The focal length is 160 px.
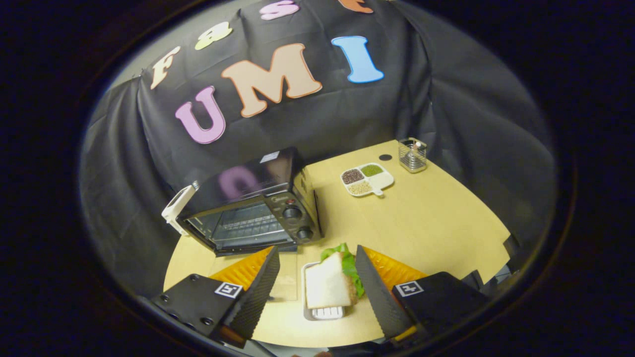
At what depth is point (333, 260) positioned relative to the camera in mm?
215

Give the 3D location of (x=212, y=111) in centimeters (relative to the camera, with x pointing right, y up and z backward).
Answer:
(-50.4, 38.8, -54.7)

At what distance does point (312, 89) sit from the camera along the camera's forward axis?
0.558 m

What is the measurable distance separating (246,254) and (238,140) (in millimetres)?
575

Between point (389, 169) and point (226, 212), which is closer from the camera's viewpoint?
point (226, 212)

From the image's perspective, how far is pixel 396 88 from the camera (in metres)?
0.554

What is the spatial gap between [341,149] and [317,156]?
121mm

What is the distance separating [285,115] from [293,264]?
2.050ft

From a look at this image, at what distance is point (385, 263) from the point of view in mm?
100

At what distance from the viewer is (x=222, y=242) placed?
15.15 inches

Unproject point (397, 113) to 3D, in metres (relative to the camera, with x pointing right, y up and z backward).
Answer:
(0.363, 0.391, -0.644)

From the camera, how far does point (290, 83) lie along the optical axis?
0.524m

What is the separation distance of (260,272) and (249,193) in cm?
21.9

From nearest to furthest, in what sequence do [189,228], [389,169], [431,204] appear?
[189,228], [431,204], [389,169]

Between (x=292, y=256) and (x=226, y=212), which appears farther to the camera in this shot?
(x=226, y=212)

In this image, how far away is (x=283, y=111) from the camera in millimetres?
606

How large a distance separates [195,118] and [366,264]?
91.0 centimetres

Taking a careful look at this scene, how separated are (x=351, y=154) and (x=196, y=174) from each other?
2.818 feet

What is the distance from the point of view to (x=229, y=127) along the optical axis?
61.5cm

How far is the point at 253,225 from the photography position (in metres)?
0.420

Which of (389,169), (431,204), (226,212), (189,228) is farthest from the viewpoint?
(389,169)

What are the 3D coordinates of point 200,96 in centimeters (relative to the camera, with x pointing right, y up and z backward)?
(-56.6, 47.3, -47.9)
